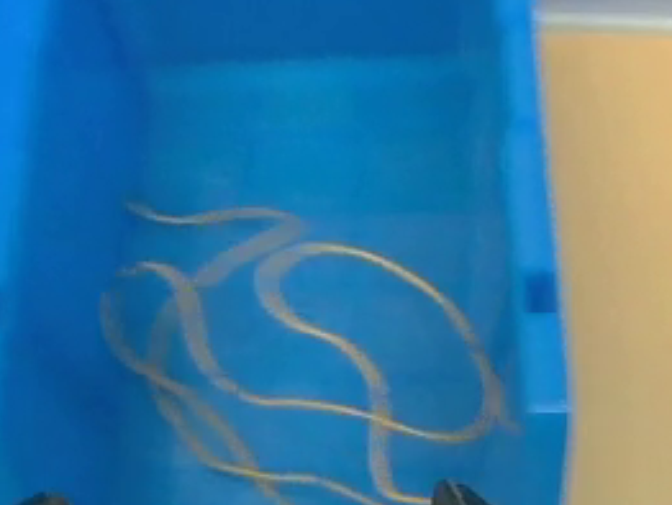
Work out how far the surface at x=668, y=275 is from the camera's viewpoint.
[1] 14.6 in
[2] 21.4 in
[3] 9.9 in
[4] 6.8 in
1
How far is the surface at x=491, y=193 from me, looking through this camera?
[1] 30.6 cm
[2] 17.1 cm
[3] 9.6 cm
1
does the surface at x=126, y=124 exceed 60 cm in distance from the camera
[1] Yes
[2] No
2
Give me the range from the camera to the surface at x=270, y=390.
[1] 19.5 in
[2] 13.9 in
2
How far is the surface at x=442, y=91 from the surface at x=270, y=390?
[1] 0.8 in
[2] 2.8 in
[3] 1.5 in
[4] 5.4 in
4
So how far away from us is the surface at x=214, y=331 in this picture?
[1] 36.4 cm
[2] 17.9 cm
1
